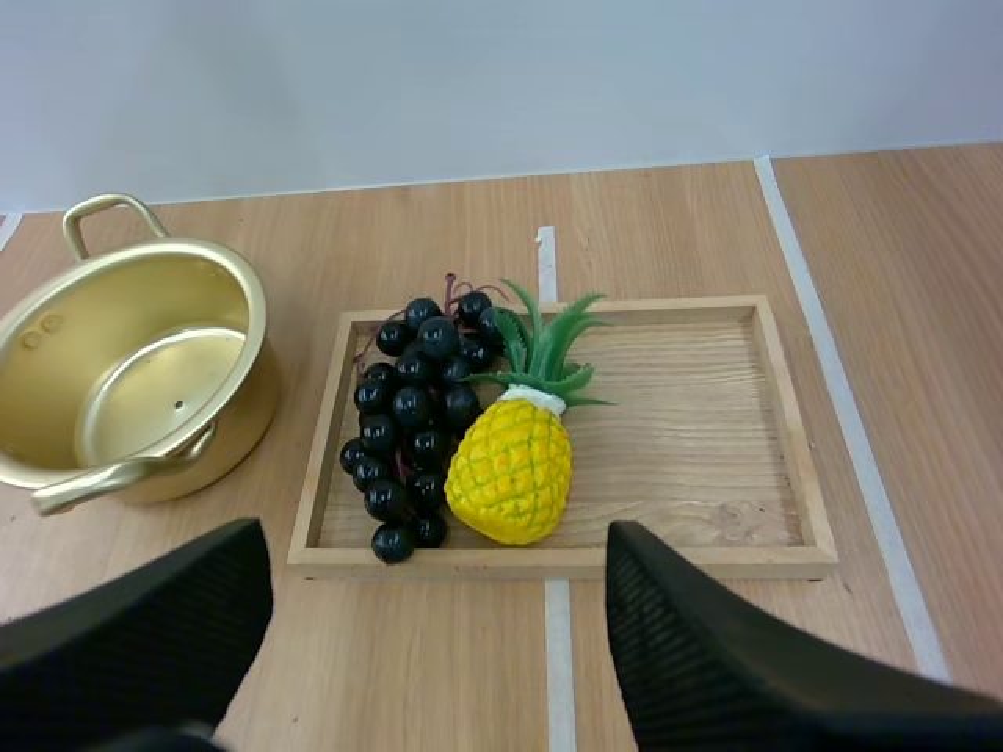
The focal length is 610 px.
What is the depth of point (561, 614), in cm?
29.6
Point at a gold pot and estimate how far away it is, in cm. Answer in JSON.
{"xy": [141, 375], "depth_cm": 39.8}
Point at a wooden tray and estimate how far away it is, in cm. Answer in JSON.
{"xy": [698, 455], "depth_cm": 32.4}
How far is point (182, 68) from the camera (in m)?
0.405
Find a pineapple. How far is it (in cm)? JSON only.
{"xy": [510, 470], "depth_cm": 26.8}
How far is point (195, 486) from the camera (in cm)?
34.3
